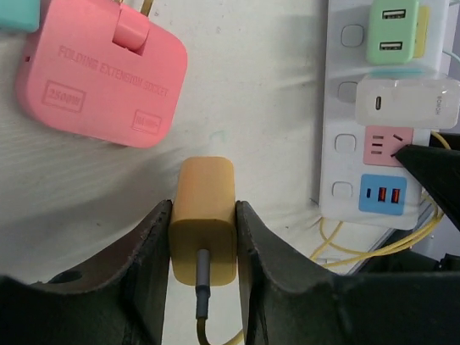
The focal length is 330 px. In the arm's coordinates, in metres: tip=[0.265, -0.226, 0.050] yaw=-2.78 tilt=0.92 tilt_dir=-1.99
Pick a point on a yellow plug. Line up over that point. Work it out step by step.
Yellow plug: pixel (202, 189)
Spot straight below the gripper: (154, 182)
Offset right in the image ≈ -0.007 m, after correcting for the viewing angle (in raw pixels, the point is right of the landing spot)
Offset up in the image ≈ 0.010 m, after correcting for the viewing angle (in raw pixels, the point is below the landing spot)
Image right, in the arm's axes = (cos(yaw), sin(yaw)) = (cos(-2.78), sin(-2.78)) = (-0.935, -0.354)
Image up, in the arm's axes = (-sin(yaw), cos(yaw)) = (0.354, -0.935)
Move = offset right × image right + offset up × image up = -0.007 × (-0.935, -0.354) + 0.010 × (0.354, -0.935) = (0.010, -0.007) m
Goal = tip + move = (0.265, -0.226) + (0.010, -0.007) = (0.275, -0.233) m
Distance to move = √(0.010² + (-0.007)²) = 0.012 m
Lined up already (within 0.02 m)? 0.012 < 0.02, so yes
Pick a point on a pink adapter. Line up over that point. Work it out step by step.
Pink adapter: pixel (105, 75)
Spot straight below the gripper: (154, 182)
Offset right in the image ≈ -0.031 m
Offset up in the image ≈ 0.057 m
Image right, in the arm's axes = (cos(yaw), sin(yaw)) = (cos(-2.78), sin(-2.78)) = (-0.935, -0.354)
Image up, in the arm's axes = (-sin(yaw), cos(yaw)) = (0.354, -0.935)
Move = offset right × image right + offset up × image up = -0.031 × (-0.935, -0.354) + 0.057 × (0.354, -0.935) = (0.049, -0.042) m
Goal = tip + move = (0.265, -0.226) + (0.049, -0.042) = (0.314, -0.268) m
Distance to move = √(0.049² + (-0.042)²) = 0.065 m
Lined up already (within 0.02 m)? 0.065 ≥ 0.02, so no
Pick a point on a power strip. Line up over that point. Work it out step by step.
Power strip: pixel (346, 54)
Spot straight below the gripper: (154, 182)
Offset right in the image ≈ 0.159 m
Offset up in the image ≈ 0.070 m
Image right, in the arm's axes = (cos(yaw), sin(yaw)) = (cos(-2.78), sin(-2.78)) = (-0.935, -0.354)
Image up, in the arm's axes = (-sin(yaw), cos(yaw)) = (0.354, -0.935)
Move = offset right × image right + offset up × image up = 0.159 × (-0.935, -0.354) + 0.070 × (0.354, -0.935) = (-0.124, -0.122) m
Goal = tip + move = (0.265, -0.226) + (-0.124, -0.122) = (0.141, -0.348) m
Distance to move = √((-0.124)² + (-0.122)²) = 0.174 m
Lined up already (within 0.02 m)? 0.174 ≥ 0.02, so no
